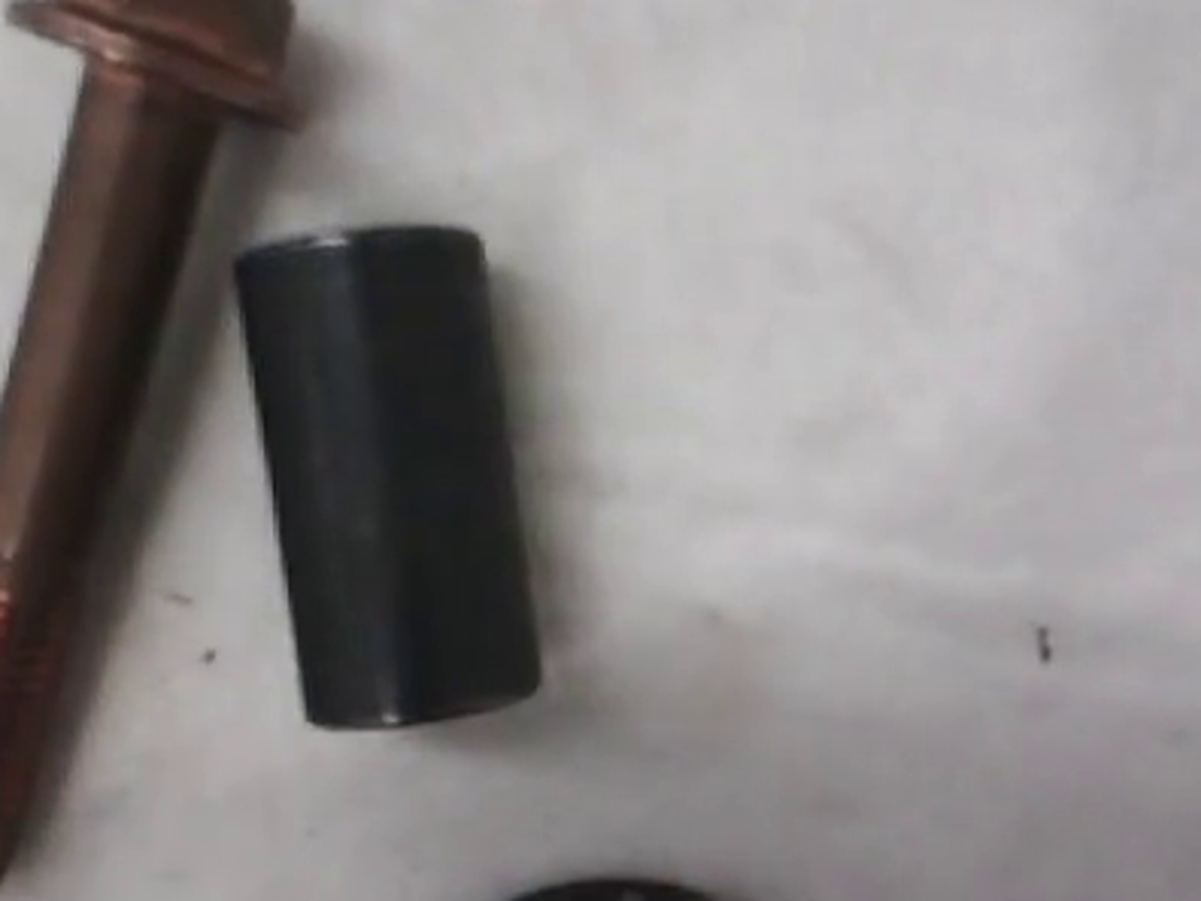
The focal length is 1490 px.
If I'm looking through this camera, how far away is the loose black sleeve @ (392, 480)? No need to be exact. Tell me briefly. That's 4 inches.
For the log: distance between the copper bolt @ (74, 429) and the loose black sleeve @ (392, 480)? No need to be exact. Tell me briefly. I'd say 1 inch.
